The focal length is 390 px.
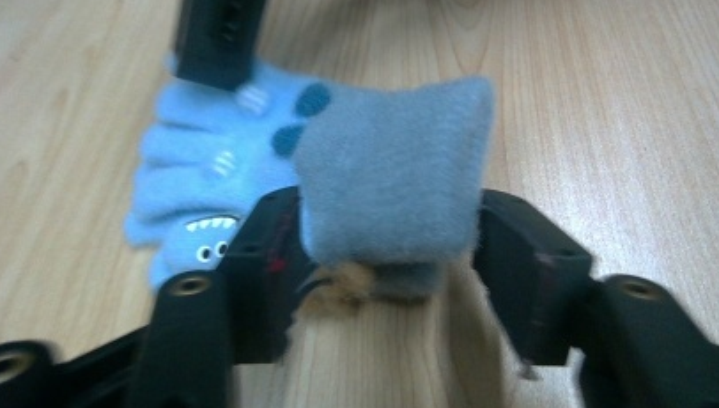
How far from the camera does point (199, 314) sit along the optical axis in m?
0.060

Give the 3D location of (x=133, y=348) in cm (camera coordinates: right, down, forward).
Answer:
(-3.9, 2.5, 6.5)

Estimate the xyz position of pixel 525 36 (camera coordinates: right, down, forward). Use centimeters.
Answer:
(7.1, -7.2, 16.5)

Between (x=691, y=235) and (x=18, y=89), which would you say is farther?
(x=18, y=89)

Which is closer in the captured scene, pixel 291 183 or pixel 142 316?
pixel 291 183

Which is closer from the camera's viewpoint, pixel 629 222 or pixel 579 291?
pixel 579 291

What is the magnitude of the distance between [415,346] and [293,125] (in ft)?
0.276

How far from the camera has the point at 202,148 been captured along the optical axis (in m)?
0.143

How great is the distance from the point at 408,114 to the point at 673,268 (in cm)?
8.9

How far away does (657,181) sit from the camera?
0.403ft

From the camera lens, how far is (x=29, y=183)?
0.185 metres

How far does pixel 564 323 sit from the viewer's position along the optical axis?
73mm

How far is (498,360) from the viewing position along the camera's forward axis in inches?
4.23

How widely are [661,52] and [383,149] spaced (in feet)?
0.418

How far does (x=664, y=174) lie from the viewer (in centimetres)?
12.3

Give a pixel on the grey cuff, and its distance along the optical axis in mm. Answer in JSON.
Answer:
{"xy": [395, 180], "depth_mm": 100}

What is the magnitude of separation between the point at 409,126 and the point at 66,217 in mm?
164

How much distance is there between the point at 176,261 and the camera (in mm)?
121
